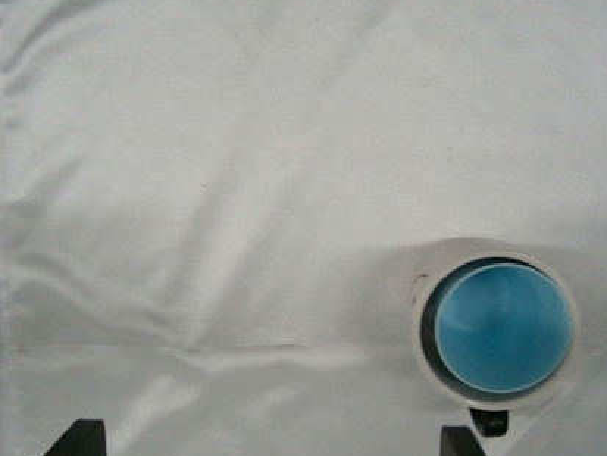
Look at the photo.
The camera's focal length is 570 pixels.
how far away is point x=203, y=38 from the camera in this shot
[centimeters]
About 40.2 centimeters
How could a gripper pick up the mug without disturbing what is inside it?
Grip the mug by its handle or outer wall and keep it upright while lifting.
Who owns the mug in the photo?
The photo can't tell us that.
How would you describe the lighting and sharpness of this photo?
The lighting is soft and rather dim, and the image is slightly blurry and grainy.
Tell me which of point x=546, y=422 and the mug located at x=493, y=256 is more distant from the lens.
Point x=546, y=422
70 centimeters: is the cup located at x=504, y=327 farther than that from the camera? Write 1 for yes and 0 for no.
0
